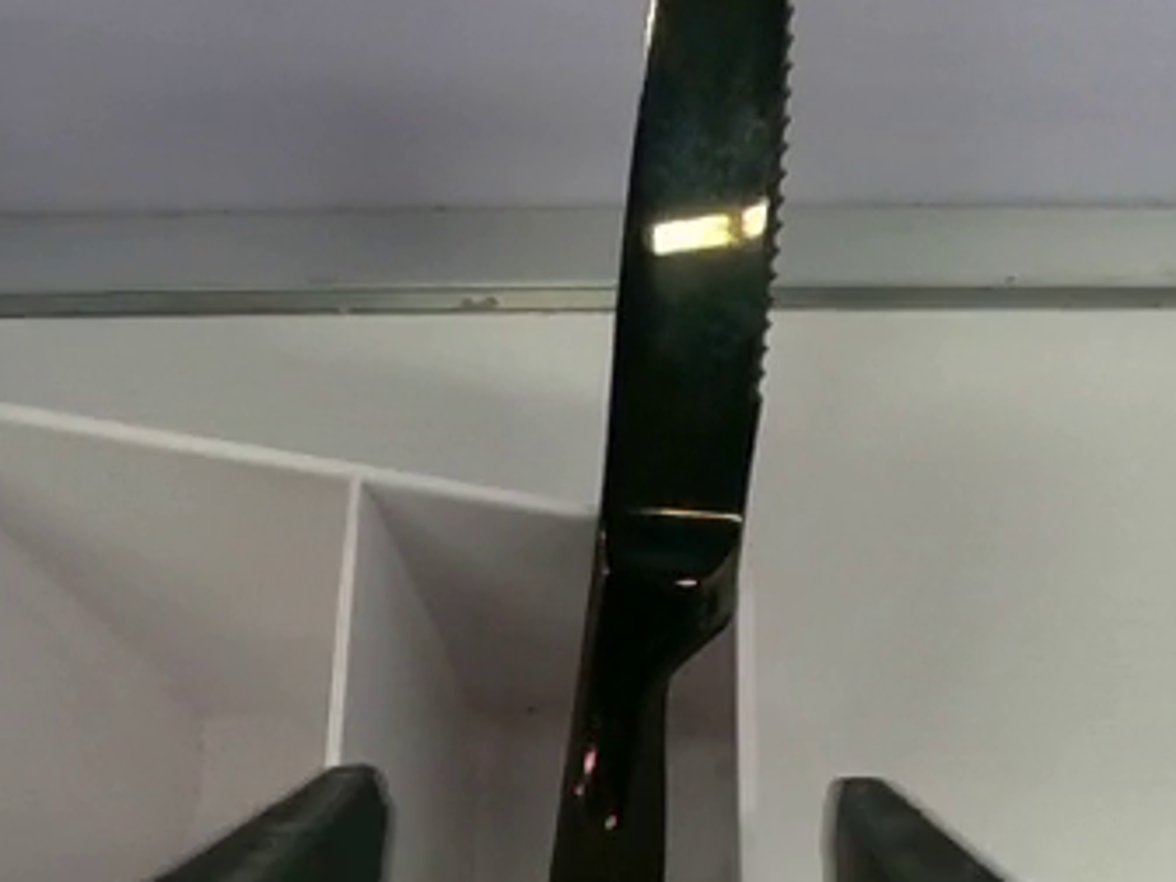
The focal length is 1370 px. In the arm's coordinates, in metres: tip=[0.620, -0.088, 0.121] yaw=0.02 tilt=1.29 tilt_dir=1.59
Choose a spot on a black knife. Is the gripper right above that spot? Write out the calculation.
Black knife: pixel (663, 593)
Spot straight below the gripper: (613, 878)
Gap right in the picture ≈ 0.007 m
Gap up in the picture ≈ 0.029 m
Picture right, in the arm's axes = (cos(yaw), sin(yaw)) = (cos(0.02), sin(0.02)) = (1.000, 0.020)
Picture up, in the arm's axes = (-sin(yaw), cos(yaw)) = (-0.020, 1.000)
Move = gap right · picture right + gap up · picture up = 0.007 · (1.000, 0.020) + 0.029 · (-0.020, 1.000) = (0.006, 0.029) m
New position = tip + move = (0.620, -0.088) + (0.006, 0.029) = (0.626, -0.059) m
Distance to move = √(0.006² + 0.029²) = 0.030 m
Lined up (within 0.02 m)? 0.030 ≥ 0.02, so no
